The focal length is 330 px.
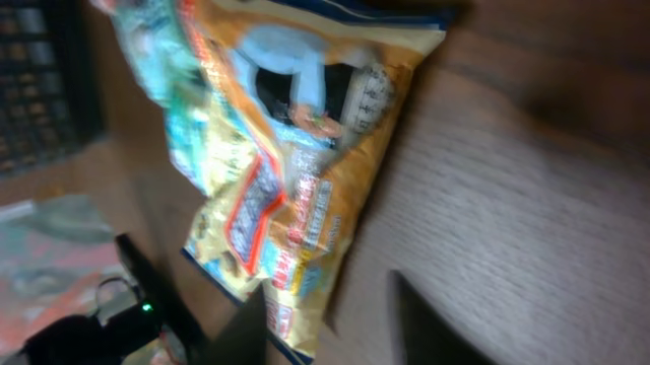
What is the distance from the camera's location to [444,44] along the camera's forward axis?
12.0 centimetres

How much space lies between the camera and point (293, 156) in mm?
137

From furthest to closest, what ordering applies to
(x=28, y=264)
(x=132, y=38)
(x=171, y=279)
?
(x=28, y=264)
(x=171, y=279)
(x=132, y=38)

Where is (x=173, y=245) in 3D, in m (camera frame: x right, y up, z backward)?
(-0.194, -0.085, -0.428)

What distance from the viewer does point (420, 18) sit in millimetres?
116

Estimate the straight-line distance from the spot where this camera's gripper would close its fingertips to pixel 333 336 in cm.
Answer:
15.3

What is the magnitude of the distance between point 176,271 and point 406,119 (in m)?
0.423

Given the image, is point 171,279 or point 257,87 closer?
point 257,87

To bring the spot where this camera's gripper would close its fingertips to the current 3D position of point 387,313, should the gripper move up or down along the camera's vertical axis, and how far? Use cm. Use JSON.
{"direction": "down", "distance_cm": 4.0}

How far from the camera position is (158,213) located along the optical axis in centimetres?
42.8

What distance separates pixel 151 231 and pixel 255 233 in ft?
1.232

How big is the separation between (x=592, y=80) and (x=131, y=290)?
2.119 feet

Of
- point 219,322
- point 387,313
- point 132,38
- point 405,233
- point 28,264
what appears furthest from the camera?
point 28,264

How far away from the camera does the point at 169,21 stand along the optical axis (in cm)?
19.1

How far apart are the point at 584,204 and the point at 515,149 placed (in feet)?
0.088

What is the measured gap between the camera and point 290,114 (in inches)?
5.04

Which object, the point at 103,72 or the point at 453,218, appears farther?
the point at 103,72

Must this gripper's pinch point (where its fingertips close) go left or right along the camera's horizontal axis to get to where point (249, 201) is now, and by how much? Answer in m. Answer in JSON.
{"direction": "left", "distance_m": 0.041}

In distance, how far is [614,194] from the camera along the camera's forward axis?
0.099m

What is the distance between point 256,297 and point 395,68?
89 millimetres

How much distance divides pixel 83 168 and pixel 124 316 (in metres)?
0.424

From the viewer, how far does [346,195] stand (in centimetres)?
14.2

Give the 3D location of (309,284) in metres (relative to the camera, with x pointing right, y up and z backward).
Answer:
(-0.007, -0.055, -0.174)

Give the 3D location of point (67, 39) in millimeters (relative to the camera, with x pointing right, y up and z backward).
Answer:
(-325, 182, -416)

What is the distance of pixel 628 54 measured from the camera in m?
0.088

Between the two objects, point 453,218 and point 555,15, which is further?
point 453,218

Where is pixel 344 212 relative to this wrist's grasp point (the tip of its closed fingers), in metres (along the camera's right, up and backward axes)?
(0.010, 0.021, -0.054)
